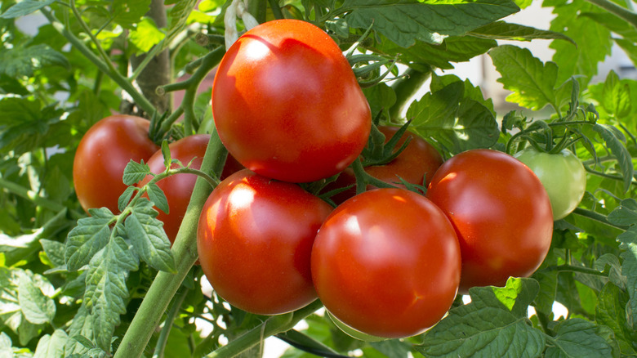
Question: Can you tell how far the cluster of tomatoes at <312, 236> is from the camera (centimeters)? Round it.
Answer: 34 centimeters.

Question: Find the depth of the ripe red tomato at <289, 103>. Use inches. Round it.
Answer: Somewhere near 13 inches.

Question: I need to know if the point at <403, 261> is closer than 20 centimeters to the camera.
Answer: No

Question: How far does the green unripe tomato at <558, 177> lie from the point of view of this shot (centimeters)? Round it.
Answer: Its depth is about 40 centimeters.

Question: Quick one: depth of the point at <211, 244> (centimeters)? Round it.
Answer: The depth is 34 centimeters.

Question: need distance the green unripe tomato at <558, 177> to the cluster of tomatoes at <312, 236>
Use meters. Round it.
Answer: Around 0.15 meters.

